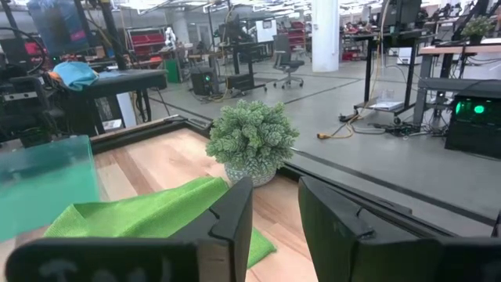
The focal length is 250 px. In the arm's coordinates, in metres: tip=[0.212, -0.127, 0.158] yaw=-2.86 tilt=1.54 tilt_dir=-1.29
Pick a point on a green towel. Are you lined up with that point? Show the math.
Green towel: at (149, 215)
Where the gripper would land, going straight down: below the picture
Gap right in the picture ~ -0.158 m
Gap up in the picture ~ 0.188 m
Picture right, in the arm's axes = (cos(yaw), sin(yaw)) = (cos(-2.86), sin(-2.86)) = (-0.961, -0.278)
Picture up, in the arm's axes = (-sin(yaw), cos(yaw)) = (0.278, -0.961)
Move = gap right * picture right + gap up * picture up = -0.158 * (-0.961, -0.278) + 0.188 * (0.278, -0.961) = (0.204, -0.137) m
Goal = tip + move = (0.212, -0.127) + (0.204, -0.137) = (0.416, -0.264) m
Length of the move = sqrt(0.204**2 + (-0.137)**2) = 0.246 m
Lined up (within 0.02 m)? 0.246 >= 0.02, so no
